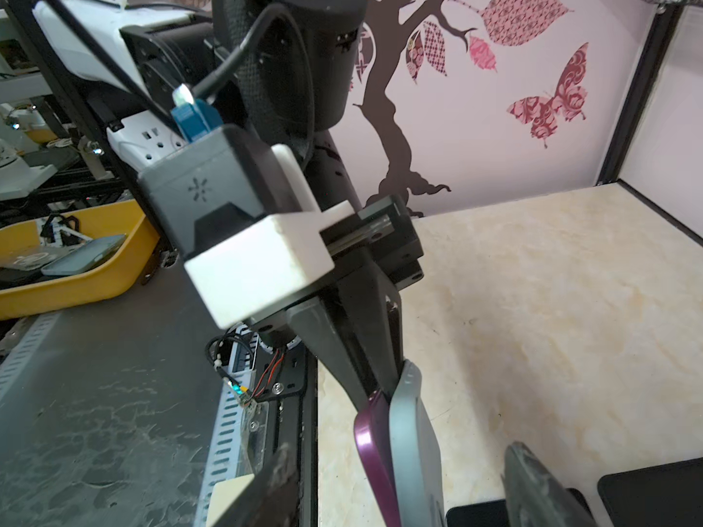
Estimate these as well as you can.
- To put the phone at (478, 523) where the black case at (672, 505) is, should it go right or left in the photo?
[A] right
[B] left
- A
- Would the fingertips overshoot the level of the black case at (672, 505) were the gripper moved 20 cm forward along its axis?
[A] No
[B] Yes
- B
